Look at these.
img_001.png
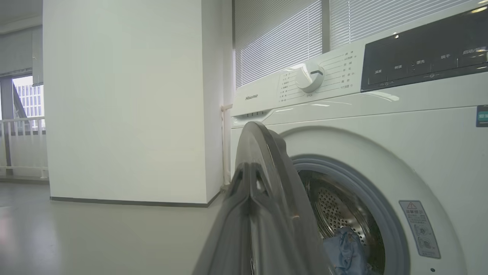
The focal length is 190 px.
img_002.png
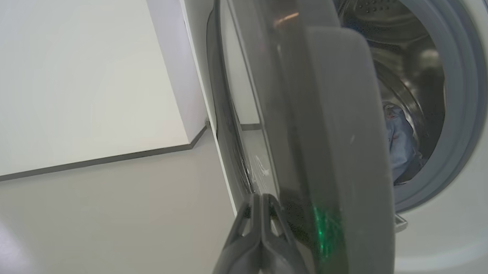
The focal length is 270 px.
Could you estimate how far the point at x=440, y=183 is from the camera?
28.4 cm

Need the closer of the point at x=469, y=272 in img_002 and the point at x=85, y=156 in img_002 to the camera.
The point at x=469, y=272 in img_002

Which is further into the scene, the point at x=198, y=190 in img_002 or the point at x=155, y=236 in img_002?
The point at x=198, y=190 in img_002

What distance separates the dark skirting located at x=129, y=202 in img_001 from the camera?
204.0 cm

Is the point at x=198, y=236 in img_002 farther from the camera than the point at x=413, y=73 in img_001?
Yep

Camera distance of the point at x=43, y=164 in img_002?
188.3 cm

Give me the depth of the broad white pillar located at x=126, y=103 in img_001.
190.6 cm

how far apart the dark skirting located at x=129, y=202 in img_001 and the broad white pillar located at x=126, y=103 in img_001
106.1 cm

